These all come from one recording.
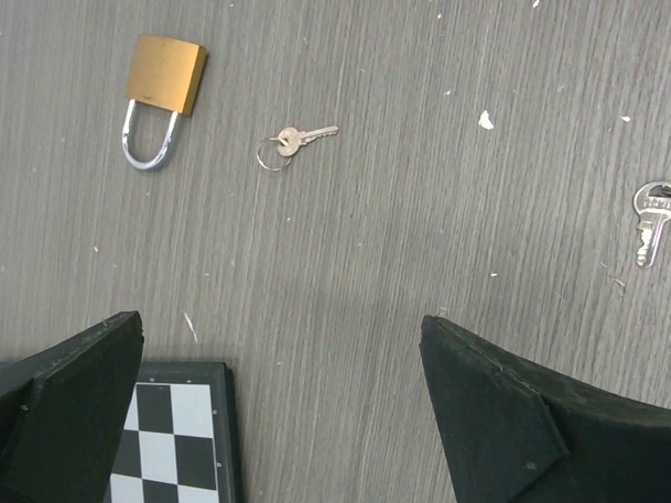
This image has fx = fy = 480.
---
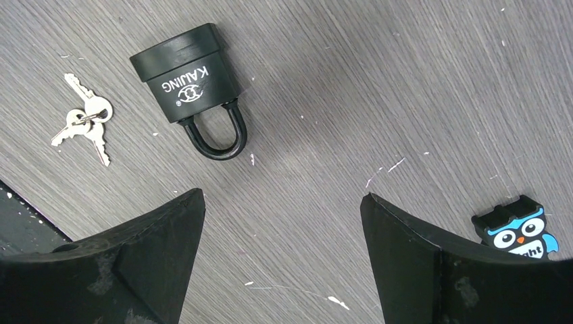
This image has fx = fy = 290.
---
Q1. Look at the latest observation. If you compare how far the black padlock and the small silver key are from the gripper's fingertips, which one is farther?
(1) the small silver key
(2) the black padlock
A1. (1)

